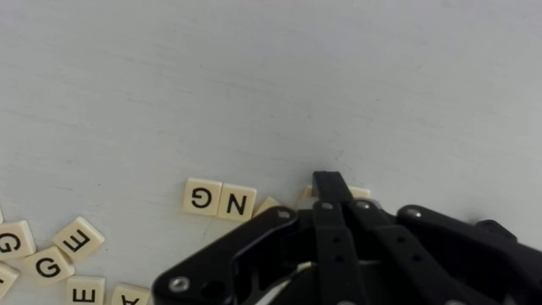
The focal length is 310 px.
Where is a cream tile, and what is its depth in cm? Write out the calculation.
Pixel: (78, 239)
Edge pixels: (65, 252), (92, 226)
Size in pixels = sqrt((92 - 65)**2 + (252 - 226)**2) = 37 px
Actual size ~ 2.0 cm
Distance from the camera = focal length * actual size / size in pixels = 310 * 2.0 / 37 = 16.8 cm
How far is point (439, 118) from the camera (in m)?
0.175
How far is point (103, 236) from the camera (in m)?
0.168
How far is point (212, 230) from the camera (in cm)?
17.5
